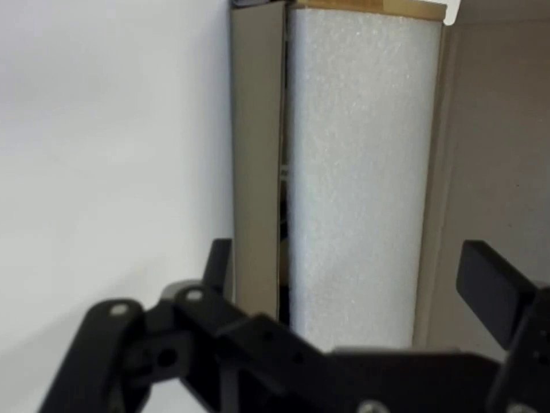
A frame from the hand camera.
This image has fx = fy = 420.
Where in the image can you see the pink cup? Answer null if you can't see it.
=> null
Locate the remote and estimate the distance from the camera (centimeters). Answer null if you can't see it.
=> null
